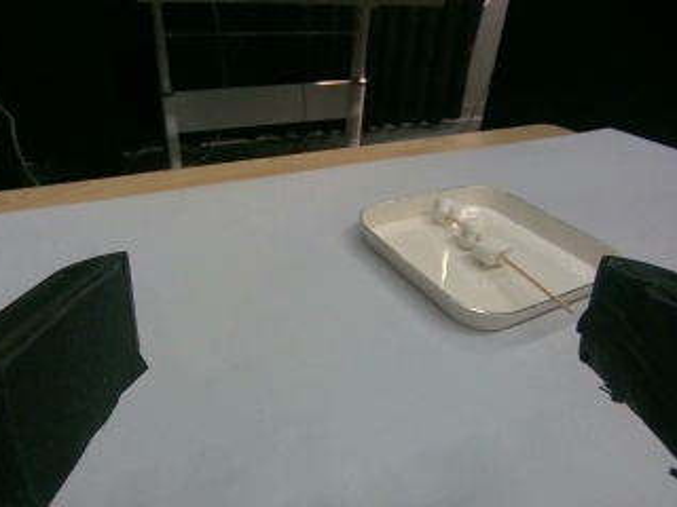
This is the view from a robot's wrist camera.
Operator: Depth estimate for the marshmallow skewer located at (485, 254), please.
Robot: 33.8 centimeters.
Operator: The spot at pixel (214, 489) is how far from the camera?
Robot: 18.7 centimeters.
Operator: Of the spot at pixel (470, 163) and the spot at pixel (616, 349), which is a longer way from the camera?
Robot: The spot at pixel (470, 163).
